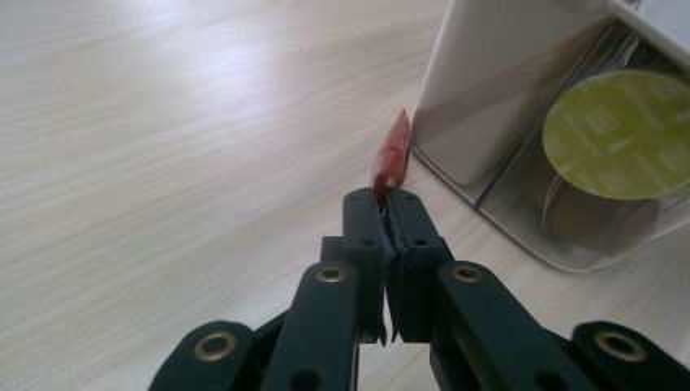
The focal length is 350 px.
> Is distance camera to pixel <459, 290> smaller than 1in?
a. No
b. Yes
a
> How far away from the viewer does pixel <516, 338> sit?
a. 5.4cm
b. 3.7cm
a
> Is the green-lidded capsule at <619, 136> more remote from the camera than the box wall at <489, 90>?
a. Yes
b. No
b
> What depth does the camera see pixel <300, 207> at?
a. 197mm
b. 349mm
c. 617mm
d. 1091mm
a
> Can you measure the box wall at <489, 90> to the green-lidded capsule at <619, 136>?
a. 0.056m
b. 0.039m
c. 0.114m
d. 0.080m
a
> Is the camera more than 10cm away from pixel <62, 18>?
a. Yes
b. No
a
